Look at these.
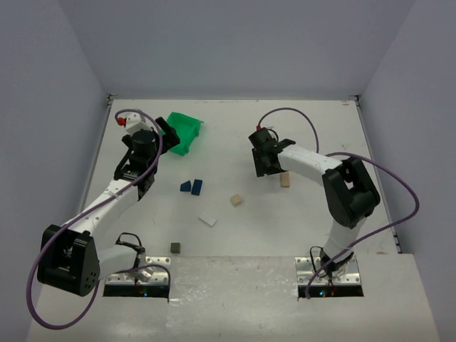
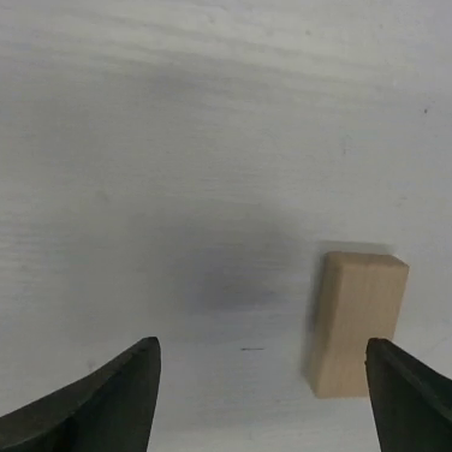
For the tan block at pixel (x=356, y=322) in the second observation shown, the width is 3.6 cm.
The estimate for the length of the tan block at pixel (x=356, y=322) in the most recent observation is 6.5 cm.
